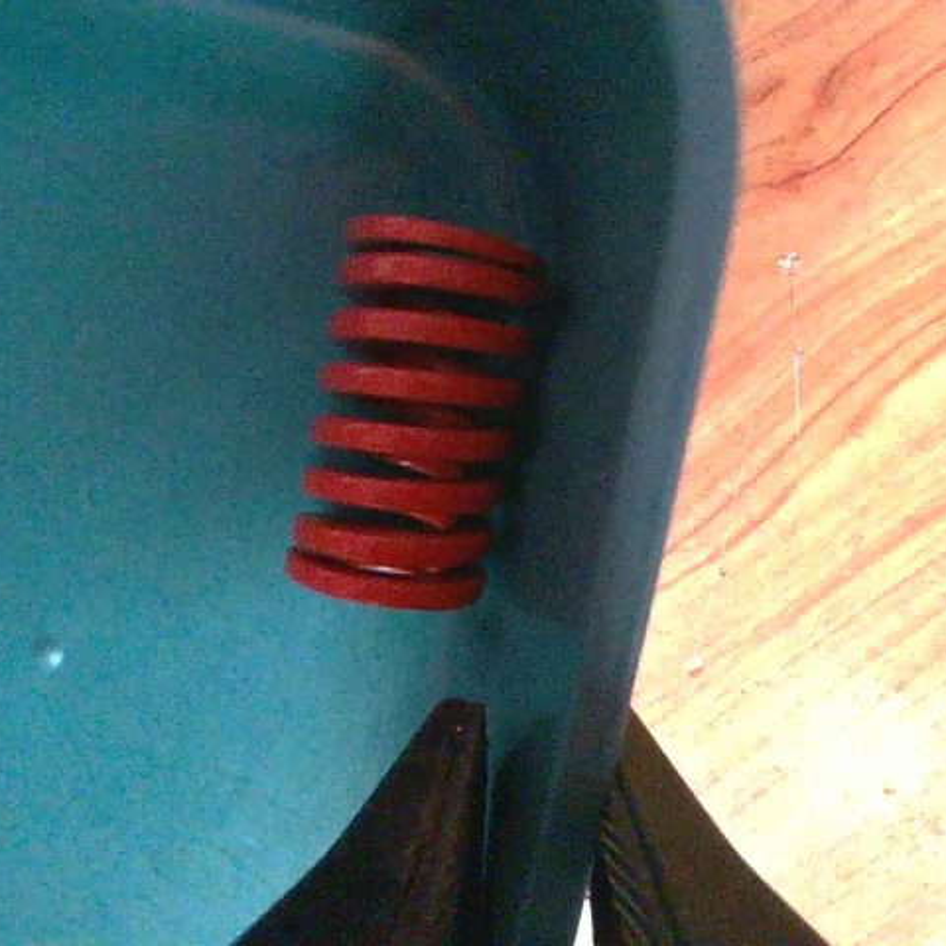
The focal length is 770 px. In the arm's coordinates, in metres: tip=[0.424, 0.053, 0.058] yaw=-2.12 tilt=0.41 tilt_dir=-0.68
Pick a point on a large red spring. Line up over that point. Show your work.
Large red spring: at (406, 533)
Going straight down, the gripper lands at: (527, 646)
Gap right in the image ≈ -0.018 m
Gap up in the image ≈ 0.023 m
Image right, in the arm's axes = (cos(yaw), sin(yaw)) = (cos(-2.12), sin(-2.12)) = (-0.522, -0.853)
Image up, in the arm's axes = (-sin(yaw), cos(yaw)) = (0.853, -0.522)
Move = gap right × image right + gap up × image up = -0.018 × (-0.522, -0.853) + 0.023 × (0.853, -0.522) = (0.029, 0.003) m
New position = tip + move = (0.424, 0.053) + (0.029, 0.003) = (0.453, 0.056) m
Distance to move = √(0.029² + 0.003²) = 0.029 m
Already lined up (within 0.02 m)? 0.029 ≥ 0.02, so no
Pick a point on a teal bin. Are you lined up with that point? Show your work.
Teal bin: at (148, 724)
Going straight down, the gripper lands at: (527, 646)
Gap right in the image ≈ -0.065 m
Gap up in the image ≈ -0.013 m
Image right, in the arm's axes = (cos(yaw), sin(yaw)) = (cos(-2.12), sin(-2.12)) = (-0.522, -0.853)
Image up, in the arm's axes = (-sin(yaw), cos(yaw)) = (0.853, -0.522)
Move = gap right × image right + gap up × image up = -0.065 × (-0.522, -0.853) + (-0.013) × (0.853, -0.522) = (0.023, 0.062) m
New position = tip + move = (0.424, 0.053) + (0.023, 0.062) = (0.447, 0.115) m
Distance to move = √(0.023² + 0.062²) = 0.066 m
Lined up (within 0.02 m)? 0.066 ≥ 0.02, so no
